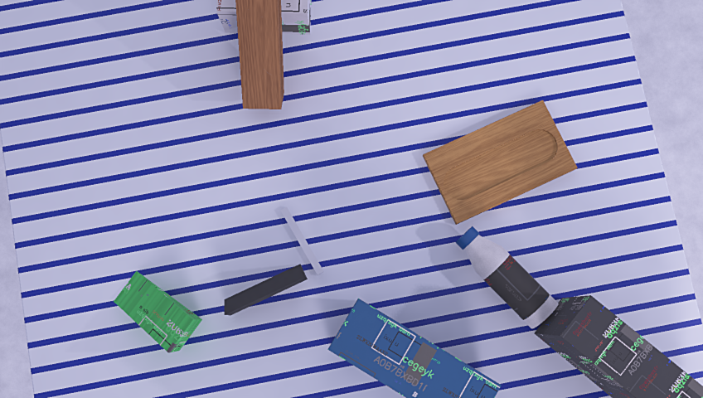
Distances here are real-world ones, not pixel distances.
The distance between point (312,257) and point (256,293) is 86 mm.
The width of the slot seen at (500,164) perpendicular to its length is 45 mm.
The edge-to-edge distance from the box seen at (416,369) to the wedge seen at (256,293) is 68 mm.
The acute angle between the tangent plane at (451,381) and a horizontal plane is 0°.
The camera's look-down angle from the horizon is 82°.
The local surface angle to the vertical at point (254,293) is 21°.
